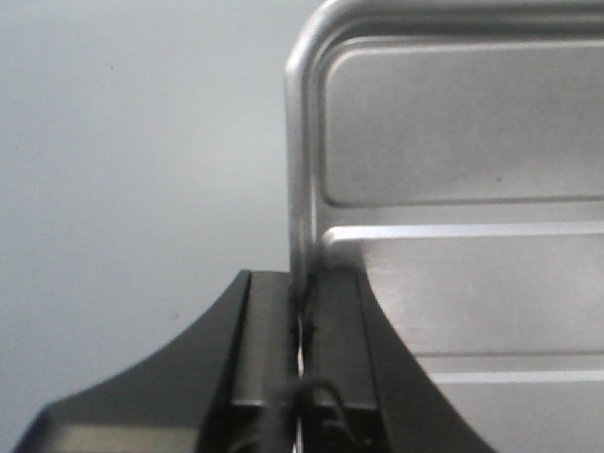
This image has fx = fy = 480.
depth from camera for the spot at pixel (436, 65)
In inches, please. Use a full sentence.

Seen from the camera, the spot at pixel (436, 65) lies at a depth of 4.4 in.

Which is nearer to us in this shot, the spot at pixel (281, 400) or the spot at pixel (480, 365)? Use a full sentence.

Between the spot at pixel (281, 400) and the spot at pixel (480, 365), the one that comes first in depth is the spot at pixel (281, 400).

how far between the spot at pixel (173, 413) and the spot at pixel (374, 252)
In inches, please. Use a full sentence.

Taking depth into account, the spot at pixel (173, 413) and the spot at pixel (374, 252) are 2.8 in apart.

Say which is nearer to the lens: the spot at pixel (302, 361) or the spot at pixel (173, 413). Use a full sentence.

The spot at pixel (302, 361) and the spot at pixel (173, 413) differ in depth, and the closer of them is the spot at pixel (173, 413).

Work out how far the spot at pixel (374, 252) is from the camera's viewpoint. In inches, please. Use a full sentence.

The estimated depth of the spot at pixel (374, 252) from the camera is 4.8 in.

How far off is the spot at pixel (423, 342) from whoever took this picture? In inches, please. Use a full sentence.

The spot at pixel (423, 342) is at a depth of 5.5 in.

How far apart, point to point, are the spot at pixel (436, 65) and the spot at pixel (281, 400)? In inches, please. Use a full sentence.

The actual distance between the spot at pixel (436, 65) and the spot at pixel (281, 400) is close to 3.2 in.

